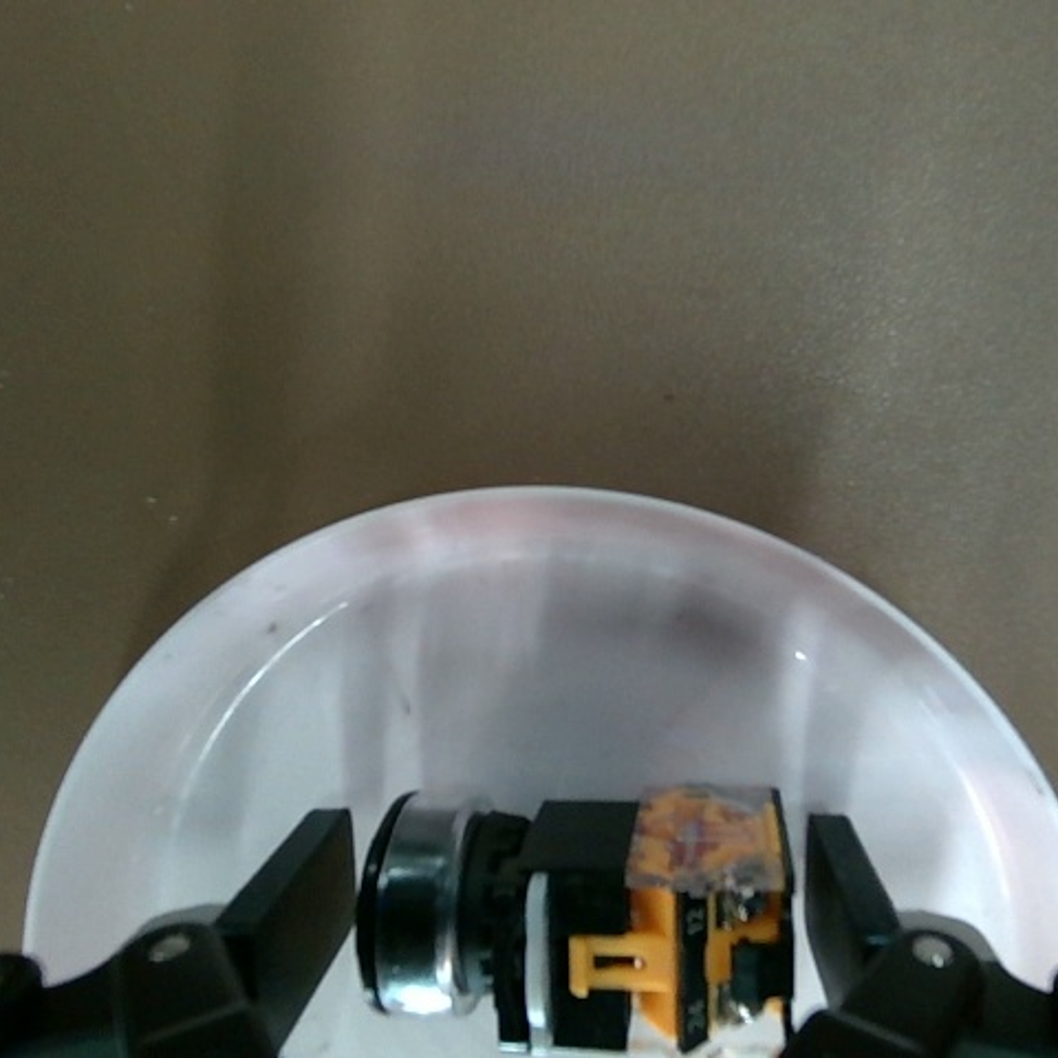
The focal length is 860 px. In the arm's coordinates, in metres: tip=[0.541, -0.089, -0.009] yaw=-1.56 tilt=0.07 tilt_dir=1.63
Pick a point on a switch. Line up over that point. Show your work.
Switch: pixel (662, 929)
Where the gripper would land: (588, 843)
Gap right in the image ≈ 0.016 m
Gap up in the image ≈ 0.007 m, after correcting for the viewing angle (in raw pixels, the point is below the landing spot)
Image right, in the arm's axes = (cos(yaw), sin(yaw)) = (cos(-1.56), sin(-1.56)) = (0.011, -1.000)
Image up, in the arm's axes = (-sin(yaw), cos(yaw)) = (1.000, 0.011)
Move = gap right × image right + gap up × image up = 0.016 × (0.011, -1.000) + 0.007 × (1.000, 0.011) = (0.007, -0.016) m
Goal = tip + move = (0.541, -0.089) + (0.007, -0.016) = (0.548, -0.105) m
Length of the move = √(0.007² + (-0.016)²) = 0.017 m
Lined up before the move (within 0.02 m)? 0.017 < 0.02, so yes
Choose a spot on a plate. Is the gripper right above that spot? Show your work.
Plate: pixel (598, 620)
Where the gripper would land: (588, 843)
Gap right in the image ≈ 0.003 m
Gap up in the image ≈ 0.045 m
Image right, in the arm's axes = (cos(yaw), sin(yaw)) = (cos(-1.56), sin(-1.56)) = (0.011, -1.000)
Image up, in the arm's axes = (-sin(yaw), cos(yaw)) = (1.000, 0.011)
Move = gap right × image right + gap up × image up = 0.003 × (0.011, -1.000) + 0.045 × (1.000, 0.011) = (0.045, -0.003) m
Goal = tip + move = (0.541, -0.089) + (0.045, -0.003) = (0.586, -0.092) m
Length of the move = √(0.045² + (-0.003)²) = 0.045 m
Lined up (within 0.02 m)? 0.045 ≥ 0.02, so no
